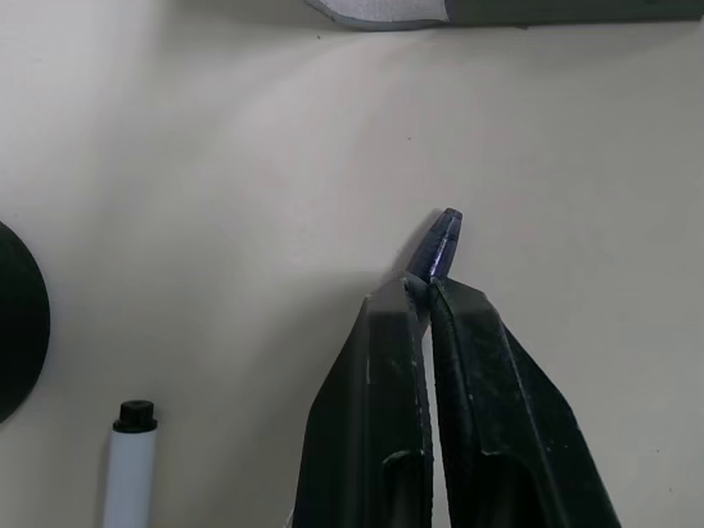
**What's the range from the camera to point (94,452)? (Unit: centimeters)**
Approximately 12.4 centimeters.

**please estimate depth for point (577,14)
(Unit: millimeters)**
It's about 95 millimeters away.

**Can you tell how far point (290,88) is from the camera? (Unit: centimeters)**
I'd estimate 11.4 centimeters.

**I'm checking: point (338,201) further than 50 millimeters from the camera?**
Yep.

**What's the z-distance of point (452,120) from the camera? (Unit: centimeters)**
Close to 10.8 centimeters.

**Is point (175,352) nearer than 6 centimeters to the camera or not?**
Nope.

